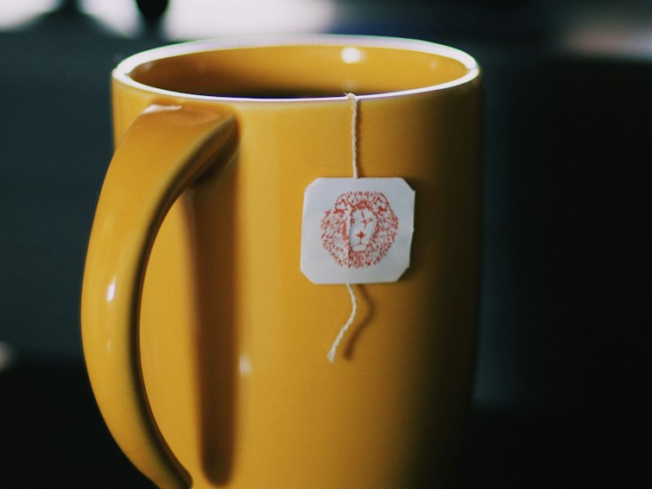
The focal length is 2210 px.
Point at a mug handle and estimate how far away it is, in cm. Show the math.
Pixel: (123, 269)
Opposite edges: (130, 460), (161, 105)
Size in the image = √((161 − 130)² + (460 − 105)²) = 356 px
True size ≈ 7.3 cm
Distance from the camera = focal length × true size ÷ size in the image = 2210 × 7.3 ÷ 356 = 45.3 cm
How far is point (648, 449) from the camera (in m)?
0.577
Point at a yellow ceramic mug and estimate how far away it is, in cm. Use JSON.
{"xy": [269, 341], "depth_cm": 47.0}
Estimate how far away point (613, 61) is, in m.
0.564
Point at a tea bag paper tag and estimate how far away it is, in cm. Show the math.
Pixel: (357, 230)
Opposite edges: (300, 263), (414, 196)
Size in the image = √((414 − 300)² + (263 − 196)²) = 132 px
True size ≈ 2.8 cm
Distance from the camera = focal length × true size ÷ size in the image = 2210 × 2.8 ÷ 132 = 46.9 cm
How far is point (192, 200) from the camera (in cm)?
46.8
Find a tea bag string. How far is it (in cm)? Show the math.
Pixel: (355, 175)
Opposite edges: (334, 359), (355, 98)
Size in the image = √((355 − 334)² + (359 − 98)²) = 262 px
True size ≈ 5.5 cm
Distance from the camera = focal length × true size ÷ size in the image = 2210 × 5.5 ÷ 262 = 46.4 cm
